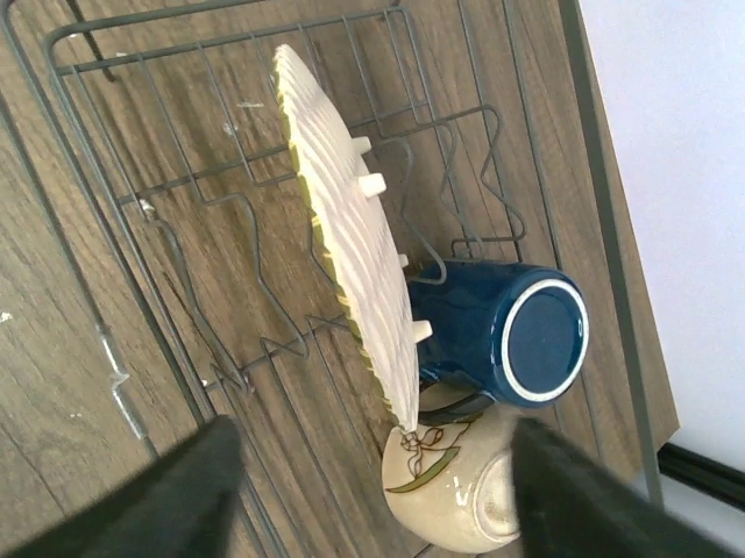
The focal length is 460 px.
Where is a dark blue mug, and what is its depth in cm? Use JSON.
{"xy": [508, 322], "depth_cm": 23.9}
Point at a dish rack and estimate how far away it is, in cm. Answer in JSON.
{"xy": [137, 223], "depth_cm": 24.7}
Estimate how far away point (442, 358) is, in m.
0.275
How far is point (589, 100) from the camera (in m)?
0.241
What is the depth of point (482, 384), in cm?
25.2
